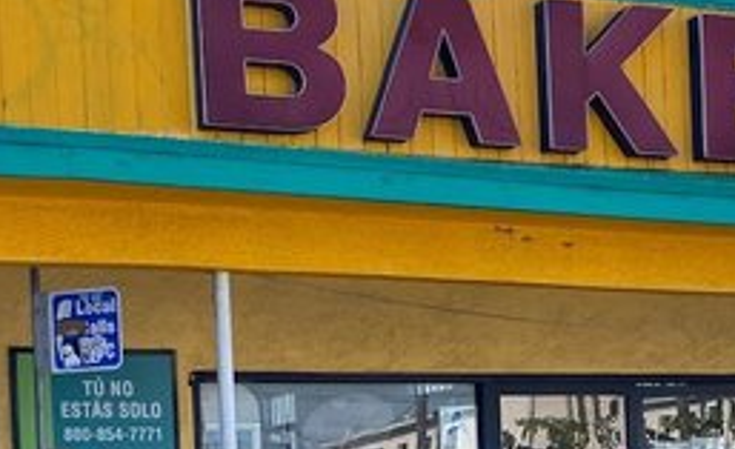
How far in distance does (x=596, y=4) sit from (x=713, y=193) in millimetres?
1941

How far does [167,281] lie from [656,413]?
10.4ft

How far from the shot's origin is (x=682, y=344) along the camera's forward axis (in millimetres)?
11788

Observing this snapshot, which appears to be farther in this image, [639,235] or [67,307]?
[639,235]

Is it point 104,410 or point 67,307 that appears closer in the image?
point 67,307

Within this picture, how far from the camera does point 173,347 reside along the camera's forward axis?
403 inches

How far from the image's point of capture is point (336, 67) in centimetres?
1018

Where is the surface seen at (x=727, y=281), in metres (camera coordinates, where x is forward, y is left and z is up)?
(10.20, -1.82, -0.29)

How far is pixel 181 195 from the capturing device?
8277mm

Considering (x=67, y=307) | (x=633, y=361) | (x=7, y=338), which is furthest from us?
(x=633, y=361)

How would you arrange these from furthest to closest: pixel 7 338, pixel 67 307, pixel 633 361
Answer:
1. pixel 633 361
2. pixel 7 338
3. pixel 67 307

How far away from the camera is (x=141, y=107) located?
9632mm

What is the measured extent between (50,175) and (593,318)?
184 inches

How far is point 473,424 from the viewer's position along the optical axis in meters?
11.2

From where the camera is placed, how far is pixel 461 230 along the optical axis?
9.32 meters

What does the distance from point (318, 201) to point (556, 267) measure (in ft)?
5.32

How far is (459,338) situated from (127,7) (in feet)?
8.95

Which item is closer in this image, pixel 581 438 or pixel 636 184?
pixel 636 184

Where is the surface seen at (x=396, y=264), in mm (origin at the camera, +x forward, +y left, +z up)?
(9108, -129, -180)

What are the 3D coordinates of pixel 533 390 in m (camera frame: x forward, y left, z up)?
(11.32, -0.93, -0.93)

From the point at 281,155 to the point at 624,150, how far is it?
329cm

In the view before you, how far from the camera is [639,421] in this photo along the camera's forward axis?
1165cm

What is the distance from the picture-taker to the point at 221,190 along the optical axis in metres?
8.03
